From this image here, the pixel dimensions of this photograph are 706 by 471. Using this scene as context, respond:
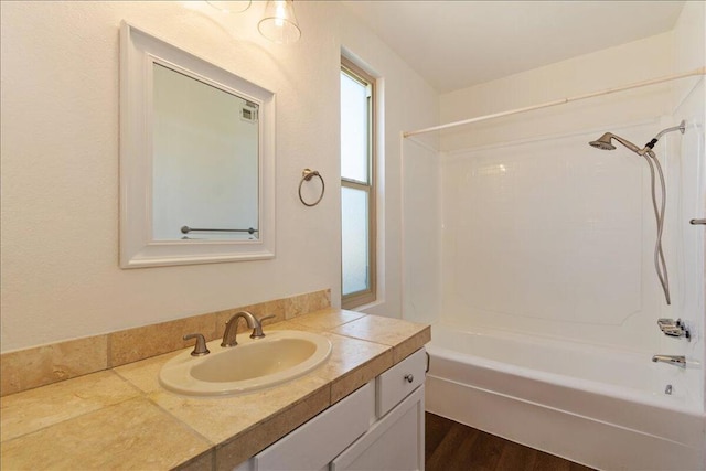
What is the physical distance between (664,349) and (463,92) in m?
2.48

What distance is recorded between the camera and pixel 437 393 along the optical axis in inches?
80.6

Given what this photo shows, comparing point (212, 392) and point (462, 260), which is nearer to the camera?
point (212, 392)

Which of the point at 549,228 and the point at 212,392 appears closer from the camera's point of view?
the point at 212,392

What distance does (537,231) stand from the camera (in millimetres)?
2568

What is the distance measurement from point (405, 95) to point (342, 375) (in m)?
2.22

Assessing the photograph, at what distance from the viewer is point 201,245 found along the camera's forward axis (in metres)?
1.13

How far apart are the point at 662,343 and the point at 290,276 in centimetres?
253

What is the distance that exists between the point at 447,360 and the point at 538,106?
1716 millimetres

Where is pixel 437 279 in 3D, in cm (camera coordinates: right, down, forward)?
(80, 42, 298)

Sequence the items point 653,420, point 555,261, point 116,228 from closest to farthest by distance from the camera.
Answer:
point 116,228 → point 653,420 → point 555,261

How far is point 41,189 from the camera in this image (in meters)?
0.79

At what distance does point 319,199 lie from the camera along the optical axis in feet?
5.32

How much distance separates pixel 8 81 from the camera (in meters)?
0.74

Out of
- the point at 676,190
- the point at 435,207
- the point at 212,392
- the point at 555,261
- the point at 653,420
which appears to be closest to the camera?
the point at 212,392

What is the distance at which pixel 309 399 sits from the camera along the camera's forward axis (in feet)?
2.49

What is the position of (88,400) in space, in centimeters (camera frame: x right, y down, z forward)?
(-61, 38, 72)

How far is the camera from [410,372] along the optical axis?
1.18 m

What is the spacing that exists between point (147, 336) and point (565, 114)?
119 inches

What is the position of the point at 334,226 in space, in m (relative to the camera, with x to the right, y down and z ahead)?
(-0.10, -0.05, 1.73)

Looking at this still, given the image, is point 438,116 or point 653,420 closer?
point 653,420

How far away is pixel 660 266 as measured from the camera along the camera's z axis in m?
2.14

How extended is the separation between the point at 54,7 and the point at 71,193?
48 centimetres
